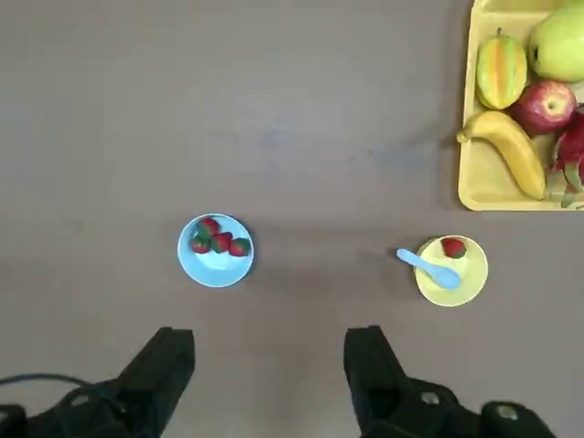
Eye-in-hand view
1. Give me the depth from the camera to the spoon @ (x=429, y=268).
573 mm
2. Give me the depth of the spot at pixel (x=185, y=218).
595 mm
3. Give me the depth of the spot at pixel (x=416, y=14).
548 mm
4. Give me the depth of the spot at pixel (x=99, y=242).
599 mm
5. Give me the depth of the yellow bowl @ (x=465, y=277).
593 mm
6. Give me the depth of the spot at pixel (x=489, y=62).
516 mm
